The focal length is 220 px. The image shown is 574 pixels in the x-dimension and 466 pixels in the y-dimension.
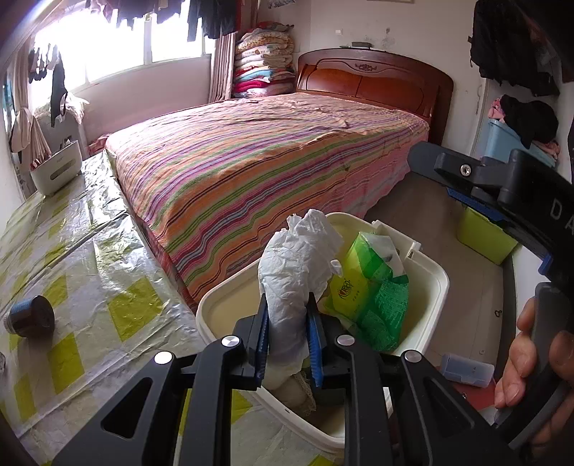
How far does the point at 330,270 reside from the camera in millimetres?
127

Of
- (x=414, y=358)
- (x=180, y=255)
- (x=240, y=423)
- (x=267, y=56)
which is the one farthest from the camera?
(x=267, y=56)

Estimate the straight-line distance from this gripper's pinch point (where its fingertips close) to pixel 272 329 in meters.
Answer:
0.031

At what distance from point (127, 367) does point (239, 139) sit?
0.506 m

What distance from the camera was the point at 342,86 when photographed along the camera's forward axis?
1.709 m

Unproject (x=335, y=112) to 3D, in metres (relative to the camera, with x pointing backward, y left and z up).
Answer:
(-0.990, -0.254, 0.686)

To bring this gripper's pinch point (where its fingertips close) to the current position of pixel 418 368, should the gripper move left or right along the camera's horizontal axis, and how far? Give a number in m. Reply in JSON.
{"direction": "right", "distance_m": 0.044}

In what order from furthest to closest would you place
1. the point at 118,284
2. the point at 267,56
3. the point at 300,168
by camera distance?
the point at 267,56, the point at 300,168, the point at 118,284

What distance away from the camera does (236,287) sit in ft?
0.610

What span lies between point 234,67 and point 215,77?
281 millimetres

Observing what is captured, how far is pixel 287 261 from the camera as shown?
0.390 feet

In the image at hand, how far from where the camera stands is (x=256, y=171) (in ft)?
1.276

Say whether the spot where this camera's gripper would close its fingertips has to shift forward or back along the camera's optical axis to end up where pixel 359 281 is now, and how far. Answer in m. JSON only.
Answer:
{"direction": "forward", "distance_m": 0.096}

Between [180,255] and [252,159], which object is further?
[252,159]

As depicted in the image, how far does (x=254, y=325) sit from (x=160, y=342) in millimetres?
110

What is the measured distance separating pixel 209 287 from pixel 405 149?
115.7 cm

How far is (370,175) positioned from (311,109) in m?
0.513

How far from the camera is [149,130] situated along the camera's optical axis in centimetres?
76.7

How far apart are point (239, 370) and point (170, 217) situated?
0.293 m

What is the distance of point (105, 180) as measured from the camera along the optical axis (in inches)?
15.32

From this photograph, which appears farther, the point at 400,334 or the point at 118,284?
the point at 400,334

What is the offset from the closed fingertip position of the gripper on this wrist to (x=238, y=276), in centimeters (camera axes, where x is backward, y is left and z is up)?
(-5.5, 4.1, 0.6)

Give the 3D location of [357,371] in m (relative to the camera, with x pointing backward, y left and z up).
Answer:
(-0.060, -0.023, -0.041)

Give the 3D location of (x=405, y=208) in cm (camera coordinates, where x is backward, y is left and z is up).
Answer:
(-124.0, -74.9, 22.4)

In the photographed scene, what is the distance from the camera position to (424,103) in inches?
50.96

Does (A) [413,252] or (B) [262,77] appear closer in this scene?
(A) [413,252]

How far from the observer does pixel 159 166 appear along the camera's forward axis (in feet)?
1.319
